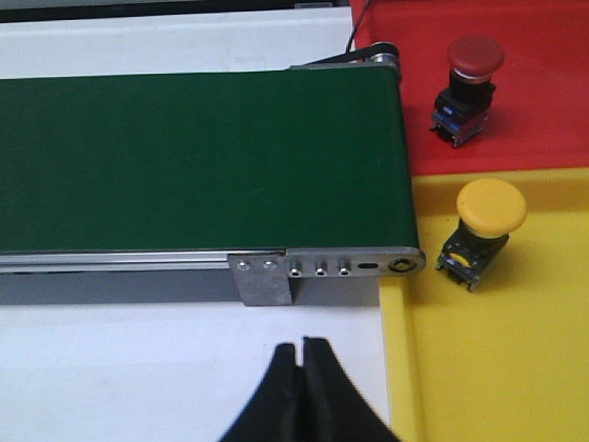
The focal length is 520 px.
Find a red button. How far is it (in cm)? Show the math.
Position in the image: (476, 55)
Edge pixels: (448, 49), (502, 61)
Span in the image = sqrt((502 - 448)^2 + (61 - 49)^2) = 55 px
Physical span ≈ 3.8 cm
Depth = focal length * physical span / span in the image = 520 * 3.8 / 55 = 35.9 cm
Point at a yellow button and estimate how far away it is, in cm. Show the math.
Position in the image: (491, 204)
Edge pixels: (458, 207), (525, 207)
Span in the image = 525 - 458 = 67 px
Physical span ≈ 3.6 cm
Depth = focal length * physical span / span in the image = 520 * 3.6 / 67 = 27.9 cm
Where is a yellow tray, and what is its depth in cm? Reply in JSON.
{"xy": [512, 379], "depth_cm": 31.9}
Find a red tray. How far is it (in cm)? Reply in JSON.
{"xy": [566, 95], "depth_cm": 44.2}
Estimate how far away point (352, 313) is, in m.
0.351
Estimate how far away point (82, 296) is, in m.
0.367
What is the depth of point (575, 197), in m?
0.370
